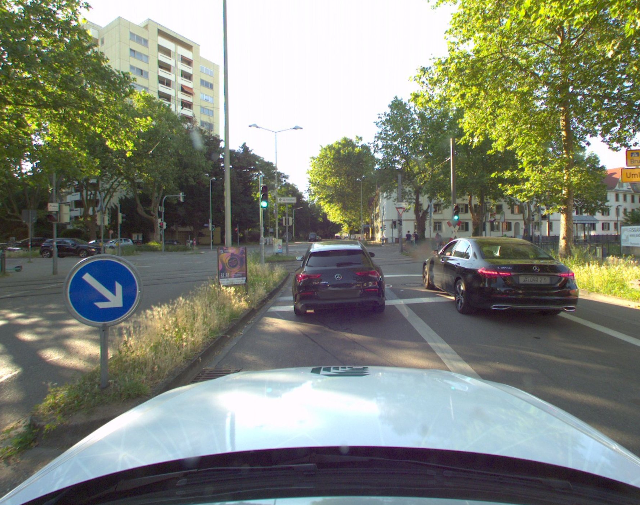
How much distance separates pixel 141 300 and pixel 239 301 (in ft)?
12.8

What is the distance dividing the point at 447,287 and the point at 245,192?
5775cm

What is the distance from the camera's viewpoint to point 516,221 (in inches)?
2325

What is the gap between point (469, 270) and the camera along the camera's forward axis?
20.5 ft

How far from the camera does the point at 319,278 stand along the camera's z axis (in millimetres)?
6107

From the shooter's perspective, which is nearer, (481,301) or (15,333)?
(481,301)

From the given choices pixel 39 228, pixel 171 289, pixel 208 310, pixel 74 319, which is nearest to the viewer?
pixel 208 310

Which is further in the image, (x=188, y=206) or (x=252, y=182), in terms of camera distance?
(x=252, y=182)

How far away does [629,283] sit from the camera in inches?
341

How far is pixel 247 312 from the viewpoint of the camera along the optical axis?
681 cm

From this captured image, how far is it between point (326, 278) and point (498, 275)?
111 inches

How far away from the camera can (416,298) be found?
26.6ft

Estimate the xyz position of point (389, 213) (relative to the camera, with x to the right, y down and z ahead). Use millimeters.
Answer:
(11619, -6396, 57633)

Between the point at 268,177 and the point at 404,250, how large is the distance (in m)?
38.4

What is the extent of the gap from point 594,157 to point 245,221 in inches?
2136

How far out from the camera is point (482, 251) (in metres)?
6.26

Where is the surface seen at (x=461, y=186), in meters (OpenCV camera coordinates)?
(14.55, -6.63, 35.03)

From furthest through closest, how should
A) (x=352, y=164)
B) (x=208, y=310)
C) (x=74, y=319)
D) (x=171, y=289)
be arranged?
(x=352, y=164)
(x=171, y=289)
(x=74, y=319)
(x=208, y=310)

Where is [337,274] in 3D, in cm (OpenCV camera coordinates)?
(31, 36, 609)

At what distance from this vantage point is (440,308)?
7063mm

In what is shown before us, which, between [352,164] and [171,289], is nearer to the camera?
[171,289]

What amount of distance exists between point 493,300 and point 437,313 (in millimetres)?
1236

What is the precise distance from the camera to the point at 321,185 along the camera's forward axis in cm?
6503
